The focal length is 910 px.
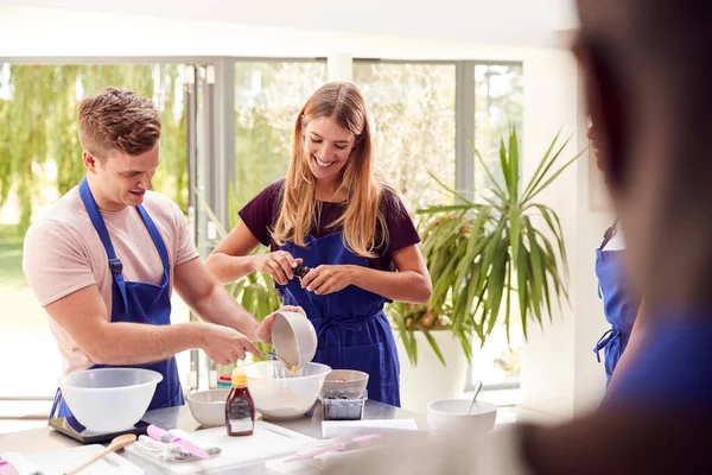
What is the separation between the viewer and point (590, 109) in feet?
0.89

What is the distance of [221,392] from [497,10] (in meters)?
2.86

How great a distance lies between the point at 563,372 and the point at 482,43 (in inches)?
78.6

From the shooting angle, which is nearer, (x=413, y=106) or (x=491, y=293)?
(x=491, y=293)

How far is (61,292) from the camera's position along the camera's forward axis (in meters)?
2.22

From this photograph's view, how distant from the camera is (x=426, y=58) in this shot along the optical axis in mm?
6020

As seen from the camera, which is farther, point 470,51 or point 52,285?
point 470,51

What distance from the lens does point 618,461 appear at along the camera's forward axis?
240mm

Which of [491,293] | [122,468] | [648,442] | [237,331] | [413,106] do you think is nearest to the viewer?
[648,442]

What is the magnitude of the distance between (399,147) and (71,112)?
2.13 m

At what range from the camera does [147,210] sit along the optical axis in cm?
261

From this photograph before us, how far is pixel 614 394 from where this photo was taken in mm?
270

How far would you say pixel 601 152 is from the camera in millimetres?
275

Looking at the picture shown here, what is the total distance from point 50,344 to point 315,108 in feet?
12.5

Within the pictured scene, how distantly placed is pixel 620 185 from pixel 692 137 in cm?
3

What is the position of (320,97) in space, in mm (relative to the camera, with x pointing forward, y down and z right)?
(2947, -451, -113)

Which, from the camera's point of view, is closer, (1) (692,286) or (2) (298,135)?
(1) (692,286)

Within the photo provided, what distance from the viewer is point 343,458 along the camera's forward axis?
268 millimetres

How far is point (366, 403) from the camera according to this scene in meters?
2.59

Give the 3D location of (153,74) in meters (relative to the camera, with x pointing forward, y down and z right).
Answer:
(5.78, -1.03, -1.28)

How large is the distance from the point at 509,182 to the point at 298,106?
58.7 inches

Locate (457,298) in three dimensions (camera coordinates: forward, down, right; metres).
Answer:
(5.23, 0.35, 0.58)

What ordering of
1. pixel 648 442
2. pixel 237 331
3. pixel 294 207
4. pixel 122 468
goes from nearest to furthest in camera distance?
pixel 648 442 < pixel 122 468 < pixel 237 331 < pixel 294 207
